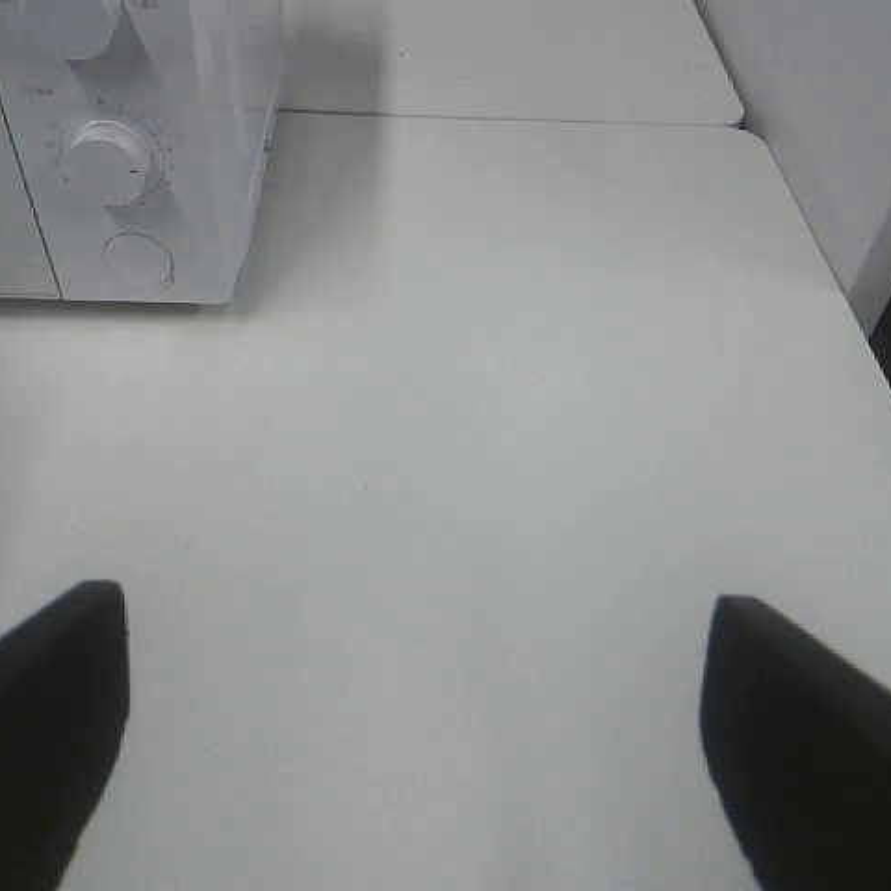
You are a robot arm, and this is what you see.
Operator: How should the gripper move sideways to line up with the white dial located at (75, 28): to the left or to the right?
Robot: Left.
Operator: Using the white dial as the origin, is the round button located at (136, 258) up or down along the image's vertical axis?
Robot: Down.
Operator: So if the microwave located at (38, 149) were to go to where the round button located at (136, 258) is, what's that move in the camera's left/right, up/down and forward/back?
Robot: 32 millimetres to the right, 44 millimetres down and 46 millimetres forward.
